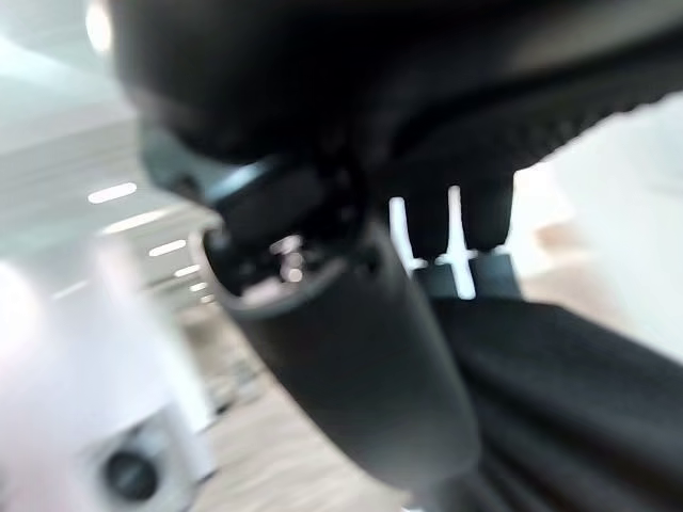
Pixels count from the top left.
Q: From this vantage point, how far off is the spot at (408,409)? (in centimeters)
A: 8.1 centimeters
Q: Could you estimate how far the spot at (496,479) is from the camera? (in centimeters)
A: 9.2 centimeters
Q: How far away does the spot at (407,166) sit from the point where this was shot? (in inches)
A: 3.6 inches
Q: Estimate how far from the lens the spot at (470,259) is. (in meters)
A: 0.137 meters
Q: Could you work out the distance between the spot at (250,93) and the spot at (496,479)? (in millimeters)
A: 115 millimeters
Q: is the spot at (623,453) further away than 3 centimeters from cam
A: yes
